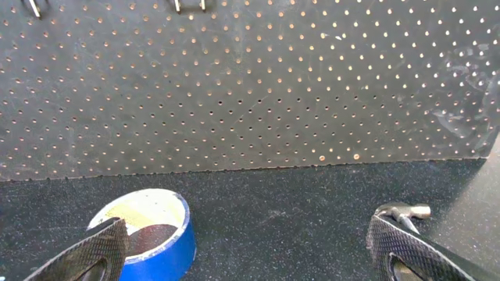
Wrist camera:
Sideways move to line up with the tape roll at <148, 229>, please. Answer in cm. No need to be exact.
12 cm to the left

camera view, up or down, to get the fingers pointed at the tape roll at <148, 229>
down

